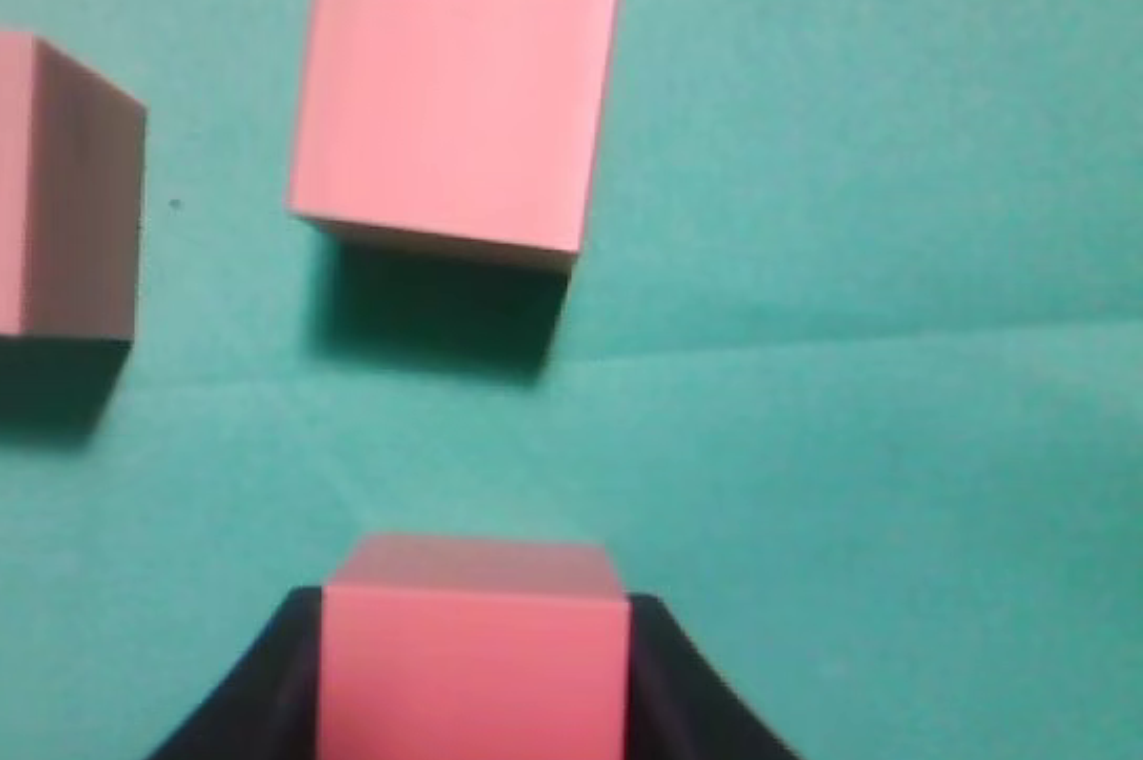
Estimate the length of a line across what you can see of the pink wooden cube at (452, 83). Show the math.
Real size ≈ 2.9 cm
Edges: (307, 63), (602, 104)
Apparent size = √((602 - 307)² + (104 - 63)²) = 298 px
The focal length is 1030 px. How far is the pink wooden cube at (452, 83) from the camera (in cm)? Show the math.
Distance from the camera = focal length × real size / apparent size = 1030 × 2.9 / 298 = 10.0 cm
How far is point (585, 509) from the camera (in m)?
0.129
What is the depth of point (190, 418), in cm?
13.1
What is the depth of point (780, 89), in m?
0.126
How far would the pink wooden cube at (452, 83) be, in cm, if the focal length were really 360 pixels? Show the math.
Distance from the camera = focal length × real size / apparent size = 360 × 2.9 / 298 = 3.5 cm
